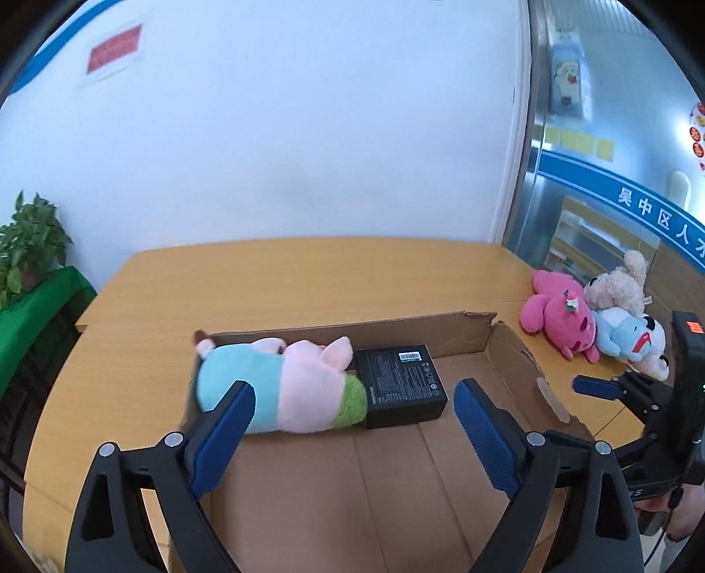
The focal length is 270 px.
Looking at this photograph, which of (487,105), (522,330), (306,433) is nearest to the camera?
(306,433)

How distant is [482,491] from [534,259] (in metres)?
0.965

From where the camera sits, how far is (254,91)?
1.730ft

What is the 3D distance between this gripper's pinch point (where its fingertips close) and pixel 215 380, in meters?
0.187

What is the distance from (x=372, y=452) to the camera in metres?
0.284

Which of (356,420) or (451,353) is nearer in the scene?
(356,420)

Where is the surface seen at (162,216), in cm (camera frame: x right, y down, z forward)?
(-59.0, -27.1, 65.3)

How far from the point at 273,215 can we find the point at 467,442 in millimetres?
747

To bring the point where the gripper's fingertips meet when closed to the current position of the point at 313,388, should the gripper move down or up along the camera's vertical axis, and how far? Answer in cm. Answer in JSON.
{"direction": "down", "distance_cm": 5.0}

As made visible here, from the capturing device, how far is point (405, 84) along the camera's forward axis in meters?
0.595

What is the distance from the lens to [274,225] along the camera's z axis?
0.774 metres

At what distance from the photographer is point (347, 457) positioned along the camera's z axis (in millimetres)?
276

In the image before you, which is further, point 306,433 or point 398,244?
point 398,244

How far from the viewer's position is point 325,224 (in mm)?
811

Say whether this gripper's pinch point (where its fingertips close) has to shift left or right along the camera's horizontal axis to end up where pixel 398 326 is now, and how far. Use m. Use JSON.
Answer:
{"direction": "right", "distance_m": 0.063}

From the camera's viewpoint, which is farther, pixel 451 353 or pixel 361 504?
pixel 451 353

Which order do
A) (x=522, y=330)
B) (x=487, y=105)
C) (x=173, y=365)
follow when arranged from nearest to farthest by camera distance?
(x=173, y=365)
(x=522, y=330)
(x=487, y=105)

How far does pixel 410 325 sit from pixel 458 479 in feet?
0.719

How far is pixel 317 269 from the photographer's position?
25.69 inches

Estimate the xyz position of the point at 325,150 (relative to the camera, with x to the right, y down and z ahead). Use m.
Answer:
(-0.079, -0.434, 0.679)

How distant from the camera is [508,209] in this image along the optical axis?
2.978 ft

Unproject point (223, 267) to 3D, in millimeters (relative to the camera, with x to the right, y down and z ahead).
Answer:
(-329, -93, 626)

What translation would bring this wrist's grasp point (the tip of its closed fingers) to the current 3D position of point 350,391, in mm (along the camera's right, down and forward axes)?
(-3, 57, 145)

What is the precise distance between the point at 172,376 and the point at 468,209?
0.995m

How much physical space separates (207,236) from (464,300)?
75.3cm

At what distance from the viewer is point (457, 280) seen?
675mm

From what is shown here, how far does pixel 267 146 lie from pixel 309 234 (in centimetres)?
30.4
